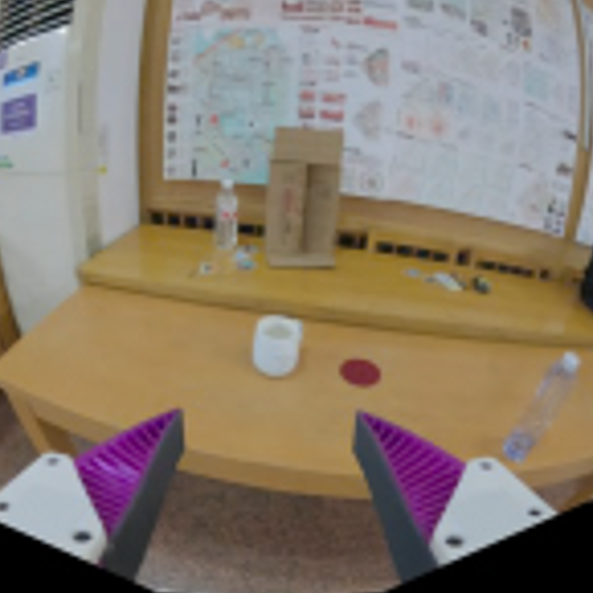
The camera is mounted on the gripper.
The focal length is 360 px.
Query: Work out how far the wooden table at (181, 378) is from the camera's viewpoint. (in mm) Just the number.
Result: 673
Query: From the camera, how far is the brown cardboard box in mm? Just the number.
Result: 1109
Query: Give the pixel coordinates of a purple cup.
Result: purple cup not visible
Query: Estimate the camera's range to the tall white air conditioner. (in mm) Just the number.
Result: 790
